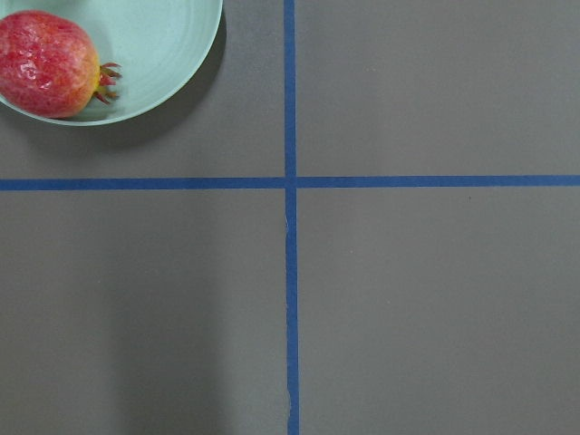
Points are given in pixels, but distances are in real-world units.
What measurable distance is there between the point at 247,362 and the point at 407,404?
0.151m

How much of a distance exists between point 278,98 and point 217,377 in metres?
0.257

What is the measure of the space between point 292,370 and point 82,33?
12.78 inches

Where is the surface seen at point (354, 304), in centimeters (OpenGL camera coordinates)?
(5.9, -8.0, -38.1)

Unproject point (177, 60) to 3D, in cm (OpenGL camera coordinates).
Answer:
(-9.8, 13.5, -36.2)

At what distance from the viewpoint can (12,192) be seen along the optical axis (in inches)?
14.35

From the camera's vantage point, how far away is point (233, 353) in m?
0.373

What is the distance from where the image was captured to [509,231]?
1.287 feet

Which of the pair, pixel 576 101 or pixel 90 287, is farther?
pixel 576 101

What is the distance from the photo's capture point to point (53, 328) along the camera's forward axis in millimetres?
364

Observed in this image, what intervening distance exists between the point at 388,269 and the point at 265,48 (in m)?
0.232

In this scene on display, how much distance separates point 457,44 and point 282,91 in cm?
17.2

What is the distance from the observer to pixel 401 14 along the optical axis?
0.391 meters

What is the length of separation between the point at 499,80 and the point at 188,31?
291 mm

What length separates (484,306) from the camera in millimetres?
389

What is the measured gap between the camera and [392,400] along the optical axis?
381 millimetres

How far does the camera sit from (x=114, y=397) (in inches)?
14.39

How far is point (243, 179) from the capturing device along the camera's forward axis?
1.238 feet

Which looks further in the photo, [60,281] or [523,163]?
[523,163]

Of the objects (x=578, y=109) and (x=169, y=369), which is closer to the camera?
(x=169, y=369)

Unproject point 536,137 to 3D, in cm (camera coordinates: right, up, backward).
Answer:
(23.4, 7.5, -39.7)
